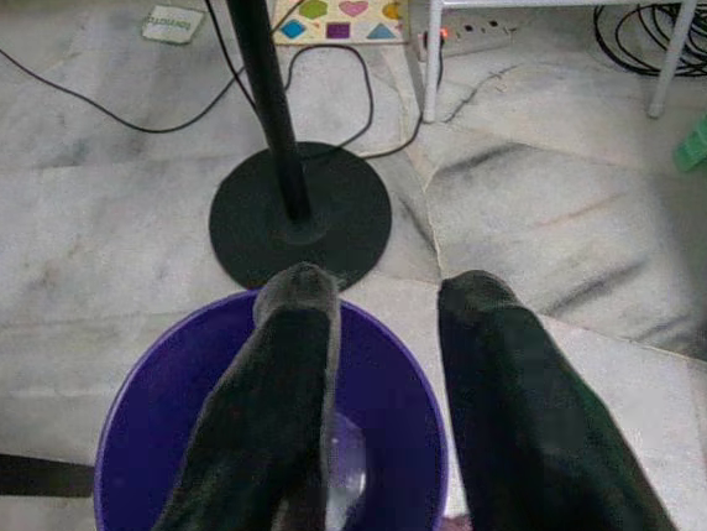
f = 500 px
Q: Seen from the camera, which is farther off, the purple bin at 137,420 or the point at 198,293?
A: The point at 198,293.
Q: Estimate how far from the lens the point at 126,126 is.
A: 88.3 cm.
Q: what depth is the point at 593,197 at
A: 80.6 cm.
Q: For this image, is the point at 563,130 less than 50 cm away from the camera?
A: Nope.
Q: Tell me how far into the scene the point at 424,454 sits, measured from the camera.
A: 41.8 cm.
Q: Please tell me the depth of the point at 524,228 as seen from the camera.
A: 78.2 cm.
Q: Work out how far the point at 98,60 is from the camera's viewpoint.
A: 94.9 cm.
